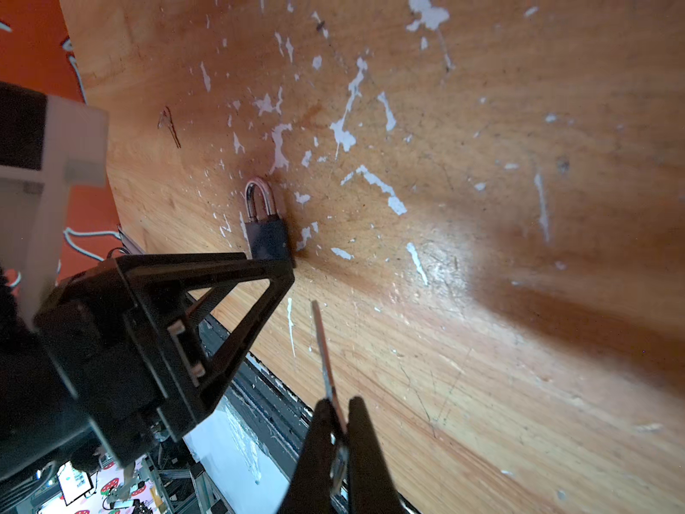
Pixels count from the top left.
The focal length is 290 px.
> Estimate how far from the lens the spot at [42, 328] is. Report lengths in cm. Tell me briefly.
From where the picture was taken, the spot at [42, 328] is about 9.9 centimeters away.
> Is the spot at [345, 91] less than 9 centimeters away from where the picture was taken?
No
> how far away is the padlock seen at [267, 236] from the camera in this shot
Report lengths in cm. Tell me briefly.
From the viewpoint of this photo, the padlock seen at [267, 236] is 19.2 centimeters away.
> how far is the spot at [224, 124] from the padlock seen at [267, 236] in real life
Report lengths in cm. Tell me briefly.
As the crow flies, the padlock seen at [267, 236] to the spot at [224, 124] is 8.9 centimeters.
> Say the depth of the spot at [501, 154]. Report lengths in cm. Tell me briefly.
The spot at [501, 154] lies at roughly 9.6 centimeters from the camera.
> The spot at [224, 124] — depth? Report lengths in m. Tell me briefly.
In camera coordinates, the spot at [224, 124] has a depth of 0.209 meters.
